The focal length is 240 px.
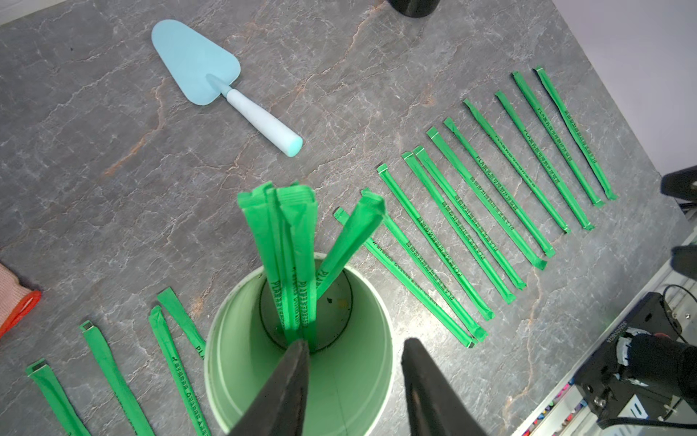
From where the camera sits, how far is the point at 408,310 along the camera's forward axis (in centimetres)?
30.7

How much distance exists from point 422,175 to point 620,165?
353mm

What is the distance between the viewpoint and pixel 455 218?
1.073ft

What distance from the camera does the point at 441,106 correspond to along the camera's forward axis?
354mm

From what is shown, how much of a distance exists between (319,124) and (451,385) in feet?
1.149

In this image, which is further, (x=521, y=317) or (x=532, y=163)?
(x=532, y=163)

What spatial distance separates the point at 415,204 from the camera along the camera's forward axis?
0.327 m

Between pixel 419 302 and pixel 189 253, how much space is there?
277 mm

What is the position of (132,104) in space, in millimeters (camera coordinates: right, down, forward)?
(-253, -118, 281)

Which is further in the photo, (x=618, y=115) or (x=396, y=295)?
(x=618, y=115)

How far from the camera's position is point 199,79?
0.287m

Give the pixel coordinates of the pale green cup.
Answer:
(234, 359)

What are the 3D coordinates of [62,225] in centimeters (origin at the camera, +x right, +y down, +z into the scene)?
(-30.1, 1.1, 25.5)

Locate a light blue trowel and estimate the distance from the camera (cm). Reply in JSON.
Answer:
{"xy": [195, 64], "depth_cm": 28.6}

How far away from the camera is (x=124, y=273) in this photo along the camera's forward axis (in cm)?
25.9

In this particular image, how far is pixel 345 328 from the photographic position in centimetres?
27.9

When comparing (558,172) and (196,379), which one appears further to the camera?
(558,172)

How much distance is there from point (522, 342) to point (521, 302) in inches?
1.91

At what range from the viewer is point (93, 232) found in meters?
0.259
